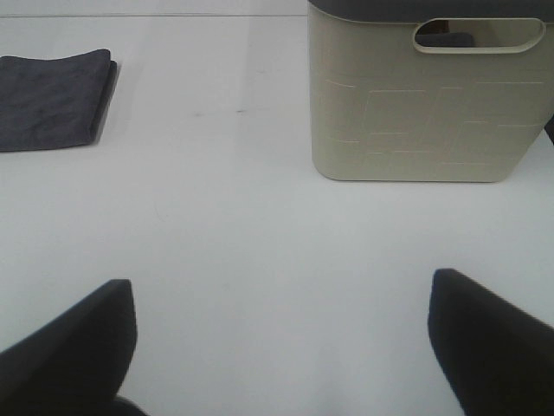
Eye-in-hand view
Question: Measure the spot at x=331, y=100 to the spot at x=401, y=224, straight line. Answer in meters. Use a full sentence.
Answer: A straight line from the spot at x=331, y=100 to the spot at x=401, y=224 would be 0.148 m long.

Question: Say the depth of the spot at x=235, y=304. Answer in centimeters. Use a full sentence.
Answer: The distance between the lens and the spot at x=235, y=304 is 38.0 cm.

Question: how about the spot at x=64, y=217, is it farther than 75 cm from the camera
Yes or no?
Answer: No

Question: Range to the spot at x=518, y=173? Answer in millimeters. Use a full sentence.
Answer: The depth of the spot at x=518, y=173 is 476 mm.

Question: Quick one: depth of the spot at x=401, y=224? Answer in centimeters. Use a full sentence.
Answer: The spot at x=401, y=224 appears at a camera distance of 43.3 cm.

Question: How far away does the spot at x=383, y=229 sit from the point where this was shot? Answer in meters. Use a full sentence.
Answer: The z-distance from the camera to the spot at x=383, y=229 is 0.430 m.

